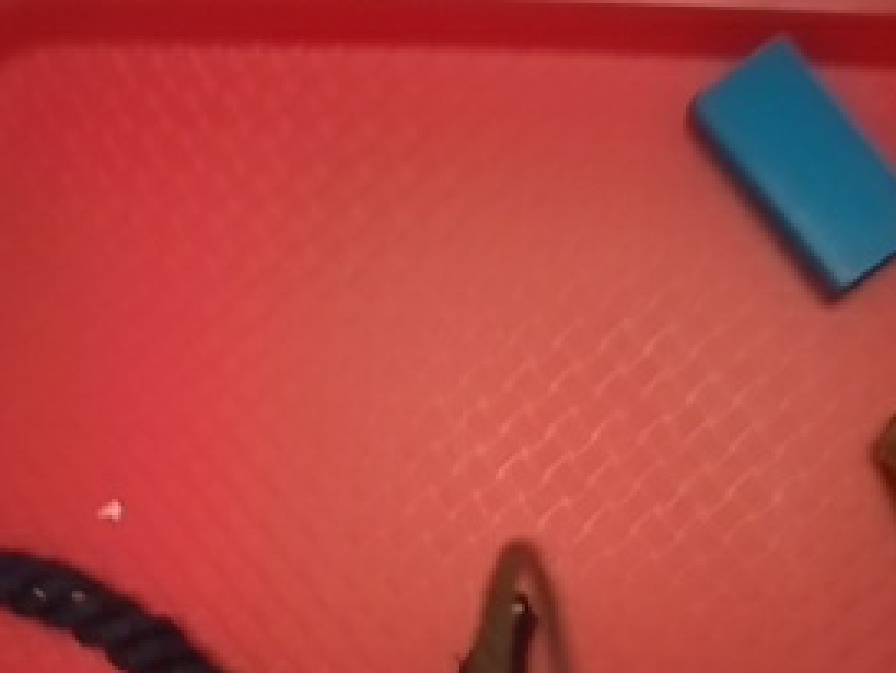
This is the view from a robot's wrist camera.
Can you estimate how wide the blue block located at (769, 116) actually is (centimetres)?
Something like 3.0 cm.
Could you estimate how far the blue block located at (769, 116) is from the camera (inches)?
Somewhere near 10.5 in.
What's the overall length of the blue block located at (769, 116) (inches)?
It measures roughly 2.3 in.
